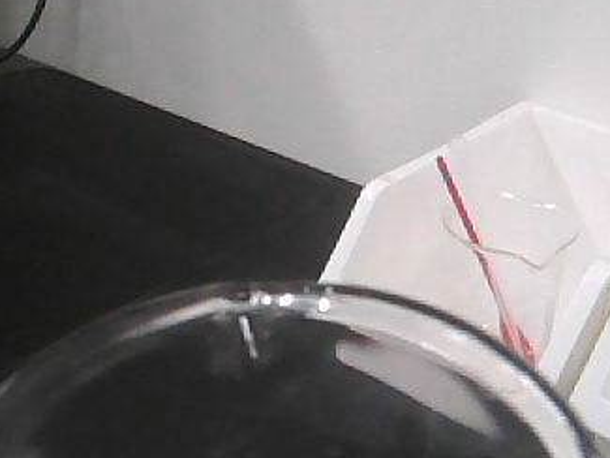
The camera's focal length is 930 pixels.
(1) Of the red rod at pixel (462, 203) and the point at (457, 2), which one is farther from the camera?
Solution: The point at (457, 2)
